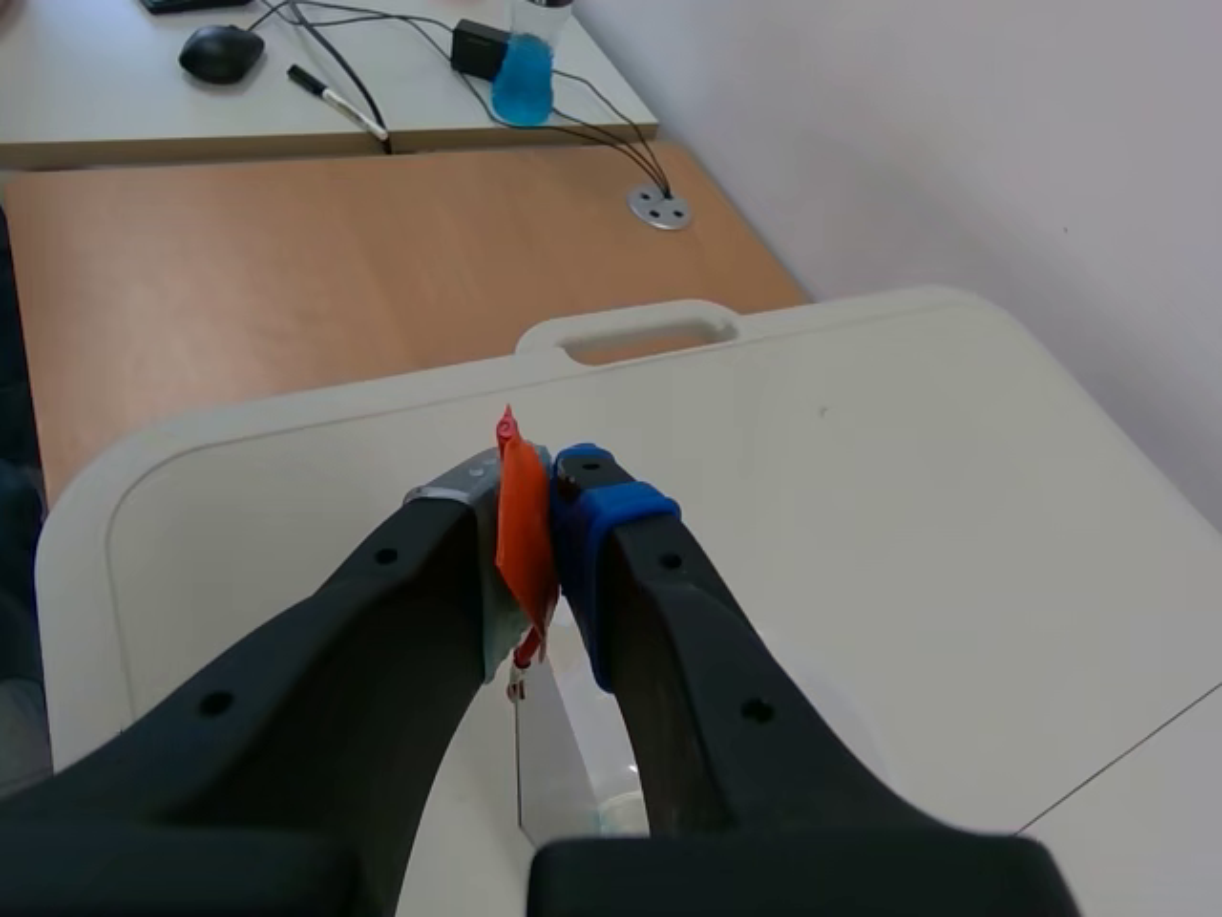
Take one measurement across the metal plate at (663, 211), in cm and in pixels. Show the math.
Actual size ≈ 7.3 cm
Edge pixels: (631, 195), (690, 222)
Apparent size = √((690 − 631)² + (222 − 195)²) = 65 px
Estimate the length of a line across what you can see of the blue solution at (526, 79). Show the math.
Actual size ≈ 6.2 cm
Edge pixels: (495, 79), (550, 79)
Apparent size = 550 − 495 = 55 px
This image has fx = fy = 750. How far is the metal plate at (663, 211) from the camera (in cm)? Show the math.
Distance from the camera = focal length × actual size ÷ apparent size = 750 × 7.3 ÷ 65 = 84.2 cm
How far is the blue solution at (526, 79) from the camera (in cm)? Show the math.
Distance from the camera = focal length × actual size ÷ apparent size = 750 × 6.2 ÷ 55 = 84.5 cm
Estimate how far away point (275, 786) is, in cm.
6.3
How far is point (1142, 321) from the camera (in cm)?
55.4
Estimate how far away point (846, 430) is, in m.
0.39
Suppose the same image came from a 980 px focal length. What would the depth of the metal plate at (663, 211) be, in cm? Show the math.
Distance from the camera = focal length × actual size ÷ apparent size = 980 × 7.3 ÷ 65 = 110.1 cm
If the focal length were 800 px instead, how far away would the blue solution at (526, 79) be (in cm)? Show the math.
Distance from the camera = focal length × actual size ÷ apparent size = 800 × 6.2 ÷ 55 = 90.2 cm
